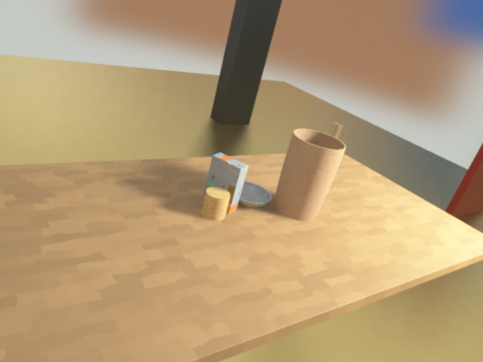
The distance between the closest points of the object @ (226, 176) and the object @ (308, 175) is 4.4 in.
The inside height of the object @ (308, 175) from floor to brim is 7.8 in.
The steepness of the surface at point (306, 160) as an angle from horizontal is 90°.
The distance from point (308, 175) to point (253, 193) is 7.0 in.
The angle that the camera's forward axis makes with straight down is 66°.
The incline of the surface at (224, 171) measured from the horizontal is 90°.
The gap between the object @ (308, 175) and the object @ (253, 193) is 0.5 in.
